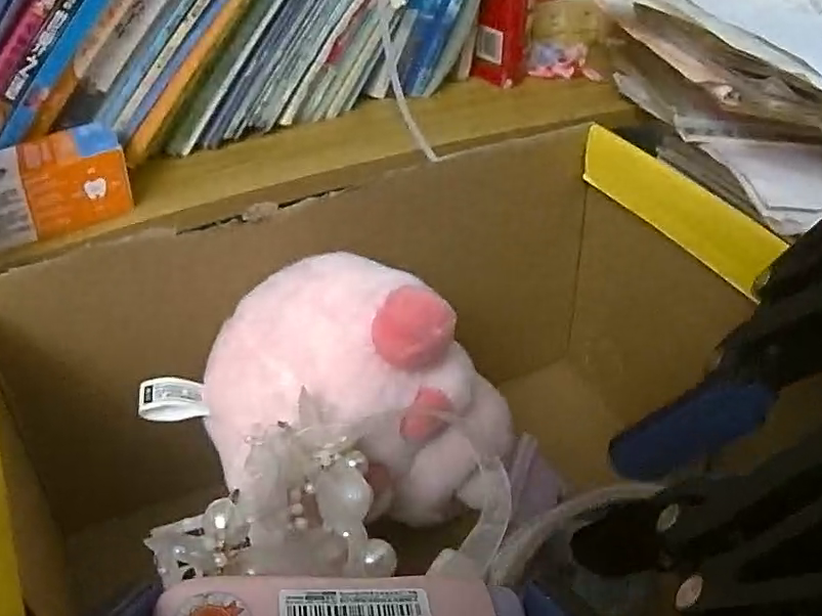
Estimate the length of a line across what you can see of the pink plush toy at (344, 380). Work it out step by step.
True size ~ 9.9 cm
Edges: (209, 353), (510, 415)
Size in the image = sqrt((510 - 209)**2 + (415 - 353)**2) = 307 px
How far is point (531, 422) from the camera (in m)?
0.320
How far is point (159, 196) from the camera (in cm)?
41.1
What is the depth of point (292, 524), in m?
0.185
